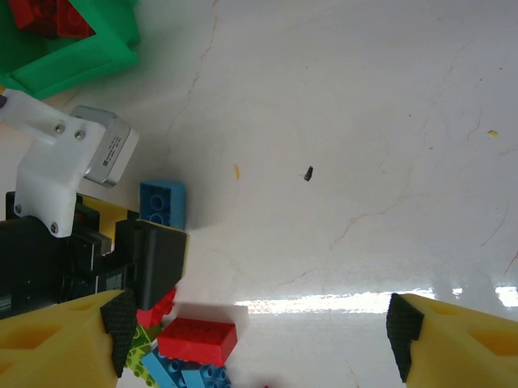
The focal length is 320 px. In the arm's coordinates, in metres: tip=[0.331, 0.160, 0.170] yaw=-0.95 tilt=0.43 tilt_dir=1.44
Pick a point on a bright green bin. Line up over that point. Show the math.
Bright green bin: at (74, 65)
Where the gripper would land: (326, 203)
Error right in the image ≈ -0.192 m
Error up in the image ≈ 0.105 m
Image right, in the arm's axes = (cos(yaw), sin(yaw)) = (cos(-0.95), sin(-0.95)) = (0.582, -0.813)
Image up, in the arm's axes = (-sin(yaw), cos(yaw)) = (0.813, 0.582)
Move = error right × image right + error up × image up = -0.192 × (0.582, -0.813) + 0.105 × (0.813, 0.582) = (-0.026, 0.217) m
Target = tip + move = (0.331, 0.160) + (-0.026, 0.217) = (0.305, 0.377) m
Length of the move = √((-0.026)² + 0.217²) = 0.219 m
Lined up already (within 0.02 m)? 0.219 ≥ 0.02, so no
